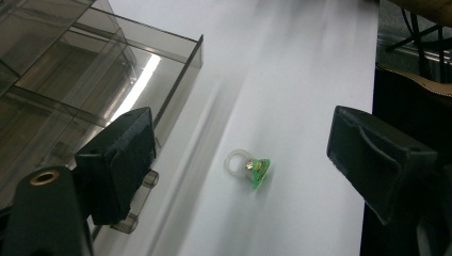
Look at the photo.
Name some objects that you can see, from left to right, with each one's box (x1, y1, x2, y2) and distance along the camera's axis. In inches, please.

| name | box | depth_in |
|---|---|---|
| transparent plastic organizer tray | [0, 0, 203, 209] | 6.2 |
| black bag | [373, 65, 452, 169] | 11.9 |

